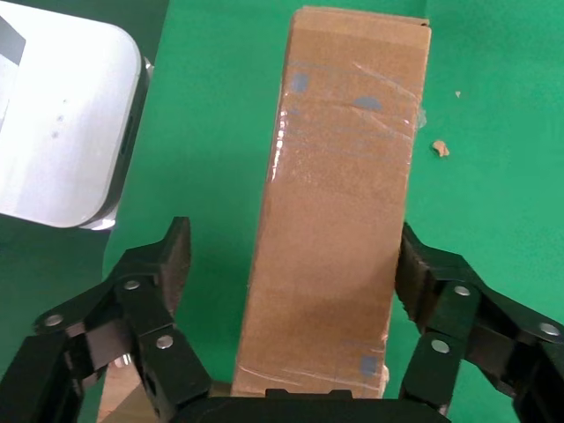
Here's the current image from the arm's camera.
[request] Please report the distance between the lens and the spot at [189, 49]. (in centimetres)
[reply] 40.5 centimeters
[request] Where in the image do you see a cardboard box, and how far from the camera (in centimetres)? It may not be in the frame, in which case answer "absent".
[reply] [340, 204], 13.4 centimeters
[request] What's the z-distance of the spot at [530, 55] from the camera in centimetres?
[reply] 38.3 centimeters
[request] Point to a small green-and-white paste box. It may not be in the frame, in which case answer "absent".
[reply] absent
